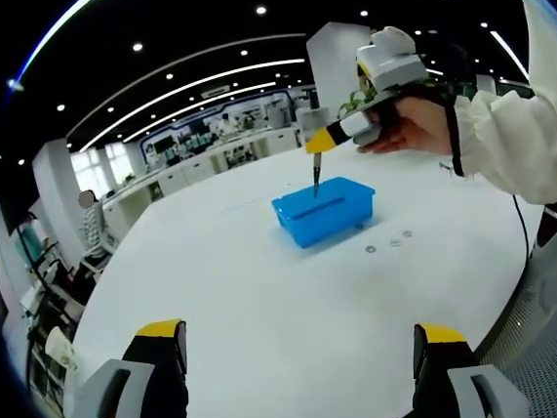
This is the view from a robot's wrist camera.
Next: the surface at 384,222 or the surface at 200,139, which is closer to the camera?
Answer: The surface at 384,222
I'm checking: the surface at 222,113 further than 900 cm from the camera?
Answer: No
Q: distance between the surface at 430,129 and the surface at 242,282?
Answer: 32.5 cm
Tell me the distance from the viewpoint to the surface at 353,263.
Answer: 27.3 cm
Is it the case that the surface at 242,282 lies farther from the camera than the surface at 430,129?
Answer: Yes
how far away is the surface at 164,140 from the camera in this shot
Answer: 482.8 cm
